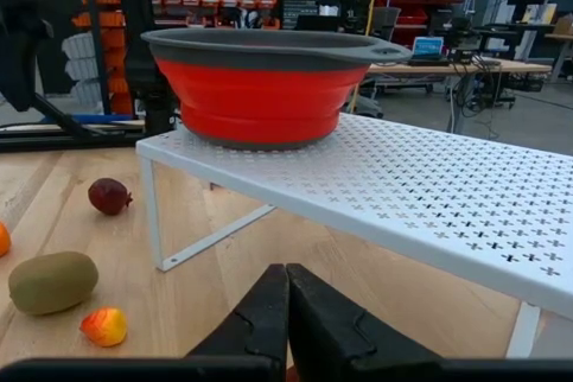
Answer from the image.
Prompt: To centre the white perforated metal stand near <490, 209> in the frame, would a left or right pan of the camera help?
Response: right

Prompt: Would a gripper starting at the left edge of the image have less or more risk of hitting the dark red ball than one at the right edge?
Response: more

Prompt: If the dark red ball were knocked straight sideways toward the closer of the photo's left and right edges, which edge would it head for, left or right?
Response: left

Prompt: To centre the white perforated metal stand near <490, 209> in the frame, would a right or left pan of the camera help?
Response: right

